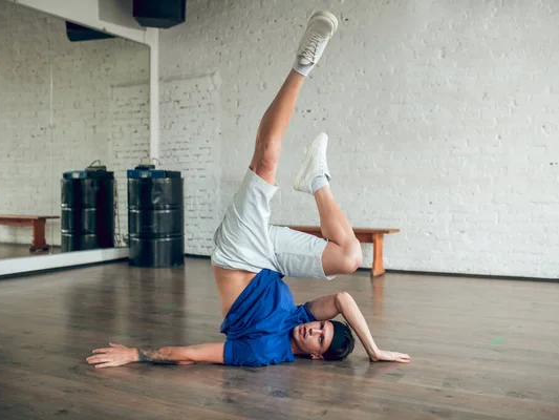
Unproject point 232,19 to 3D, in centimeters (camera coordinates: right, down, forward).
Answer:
(-60, -240, 668)

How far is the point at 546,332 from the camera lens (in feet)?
10.6

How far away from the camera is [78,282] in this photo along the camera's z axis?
5.03 meters

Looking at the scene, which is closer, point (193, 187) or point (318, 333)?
point (318, 333)

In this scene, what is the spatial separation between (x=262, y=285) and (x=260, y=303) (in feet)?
0.31

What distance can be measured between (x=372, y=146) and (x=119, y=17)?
357cm

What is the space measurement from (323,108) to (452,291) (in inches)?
102

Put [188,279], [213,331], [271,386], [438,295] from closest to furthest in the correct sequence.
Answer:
[271,386], [213,331], [438,295], [188,279]

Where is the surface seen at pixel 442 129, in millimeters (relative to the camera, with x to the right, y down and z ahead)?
(1693, -835, 5482)

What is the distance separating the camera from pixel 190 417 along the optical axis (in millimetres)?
1933

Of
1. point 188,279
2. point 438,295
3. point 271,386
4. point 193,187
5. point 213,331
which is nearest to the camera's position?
point 271,386

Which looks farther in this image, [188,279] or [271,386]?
[188,279]

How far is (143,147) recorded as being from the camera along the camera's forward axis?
7.11 metres

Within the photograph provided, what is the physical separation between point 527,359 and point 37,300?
11.5 ft

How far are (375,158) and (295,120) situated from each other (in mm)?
1093

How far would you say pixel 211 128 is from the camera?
22.5 feet

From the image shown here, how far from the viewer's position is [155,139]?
721cm

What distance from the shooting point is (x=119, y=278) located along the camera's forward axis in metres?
5.28

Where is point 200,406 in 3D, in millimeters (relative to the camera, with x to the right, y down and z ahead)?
(-302, 756, 2035)

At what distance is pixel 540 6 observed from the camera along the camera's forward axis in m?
5.05

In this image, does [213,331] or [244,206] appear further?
[213,331]

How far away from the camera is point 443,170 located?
5493 mm

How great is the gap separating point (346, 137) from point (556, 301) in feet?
9.07
